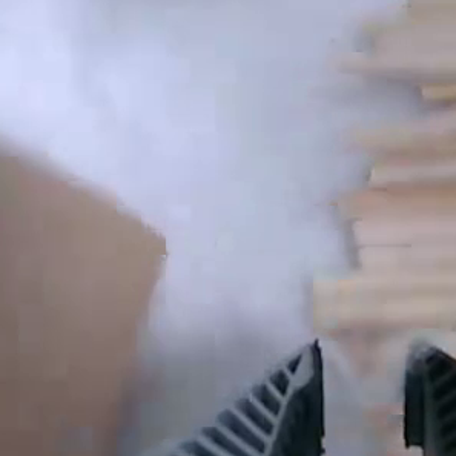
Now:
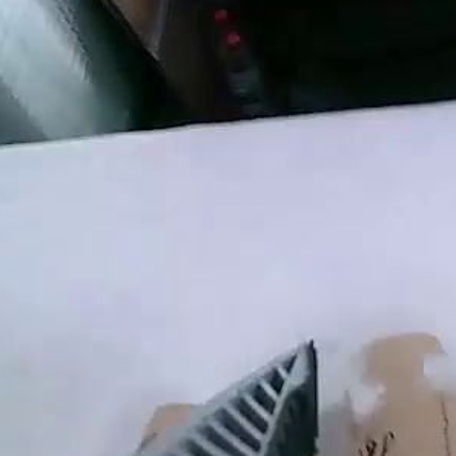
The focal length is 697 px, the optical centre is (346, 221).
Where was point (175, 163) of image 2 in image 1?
out of view
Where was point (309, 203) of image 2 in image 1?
out of view
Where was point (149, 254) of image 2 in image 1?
out of view
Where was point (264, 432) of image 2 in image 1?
on the gripper
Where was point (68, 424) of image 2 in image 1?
out of view
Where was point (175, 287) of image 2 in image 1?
out of view
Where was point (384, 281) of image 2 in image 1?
out of view
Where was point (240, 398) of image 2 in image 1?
on the gripper
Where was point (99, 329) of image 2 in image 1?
out of view
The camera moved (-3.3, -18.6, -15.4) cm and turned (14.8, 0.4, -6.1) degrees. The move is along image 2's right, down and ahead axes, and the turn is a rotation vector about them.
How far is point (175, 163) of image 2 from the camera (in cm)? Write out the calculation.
Match in image 1: out of view, so can't triangulate
Estimated depth ~ 41.2 cm
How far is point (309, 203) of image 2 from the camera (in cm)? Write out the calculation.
Match in image 1: out of view, so can't triangulate
Estimated depth ~ 39.3 cm
